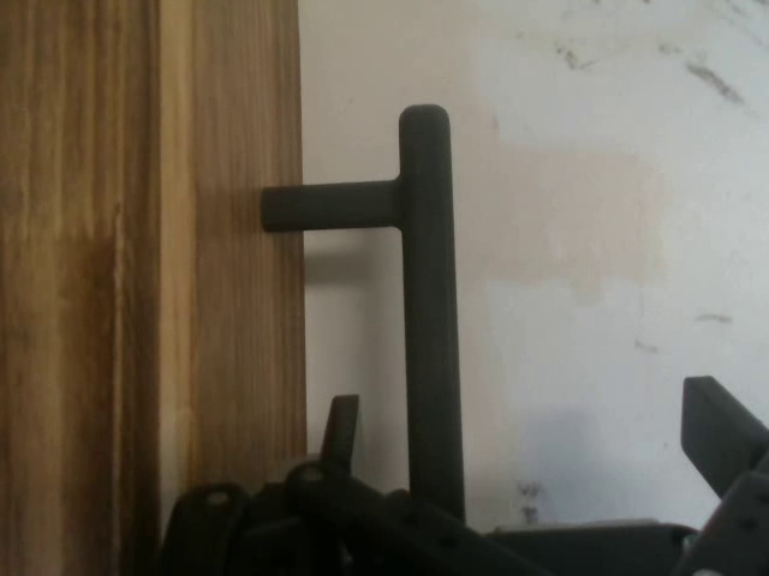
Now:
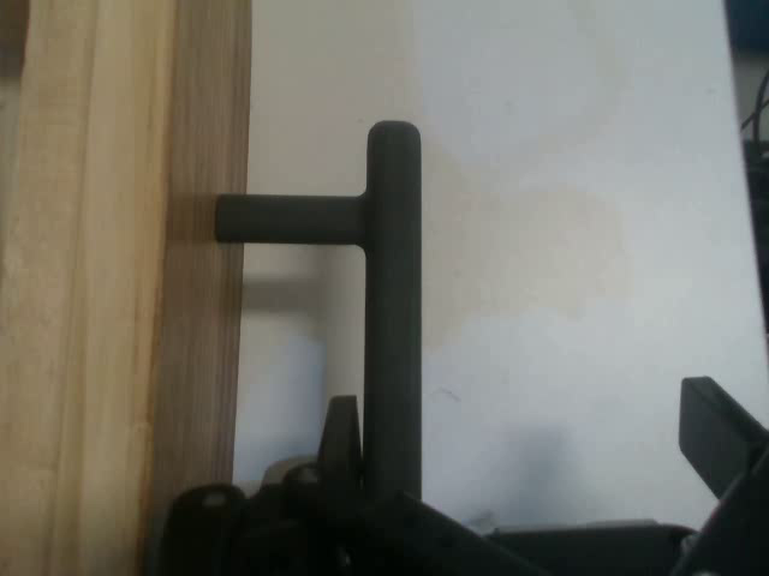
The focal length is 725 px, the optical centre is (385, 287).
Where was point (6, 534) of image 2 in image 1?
out of view
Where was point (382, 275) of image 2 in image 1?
moved
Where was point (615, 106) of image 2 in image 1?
out of view
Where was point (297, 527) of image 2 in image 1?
on the gripper
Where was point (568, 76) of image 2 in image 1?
out of view
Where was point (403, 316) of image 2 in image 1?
moved
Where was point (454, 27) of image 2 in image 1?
out of view
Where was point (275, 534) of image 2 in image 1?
on the gripper
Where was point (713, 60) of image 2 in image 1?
out of view
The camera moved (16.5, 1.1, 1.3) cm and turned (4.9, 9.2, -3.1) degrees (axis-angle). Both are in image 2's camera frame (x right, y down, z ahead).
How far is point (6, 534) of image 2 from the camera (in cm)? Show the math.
In image 1: out of view, so can't triangulate
Depth ≈ 11.0 cm
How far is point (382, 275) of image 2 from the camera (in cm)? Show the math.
In image 1: it moved, so can't triangulate
Depth ≈ 16.4 cm
